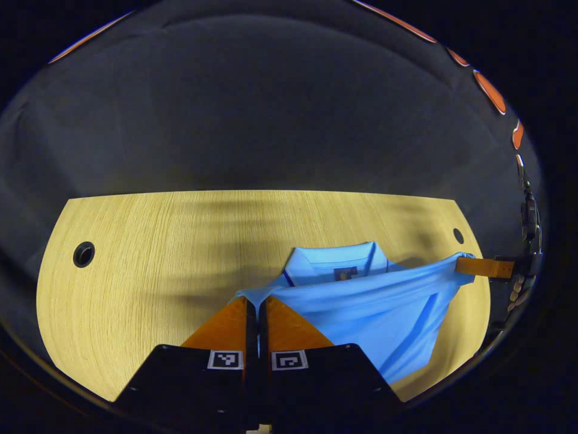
Of the two, the spot at pixel (167, 258) and the spot at pixel (281, 310), the farther is the spot at pixel (167, 258).
In this photo, of the spot at pixel (193, 78) and the spot at pixel (348, 256), the more distant one is the spot at pixel (348, 256).
Of the spot at pixel (192, 326) and the spot at pixel (132, 178), the one in front from the camera's view is the spot at pixel (192, 326).
The spot at pixel (193, 78) lies at a distance from the spot at pixel (167, 258) of about 0.275 meters.
The spot at pixel (103, 260) and the spot at pixel (132, 178) are 0.173 meters apart.
The distance between the lens and the spot at pixel (103, 260) is 0.192 meters.
The spot at pixel (192, 326) lies at a distance from the spot at pixel (281, 310) of about 0.149 meters.
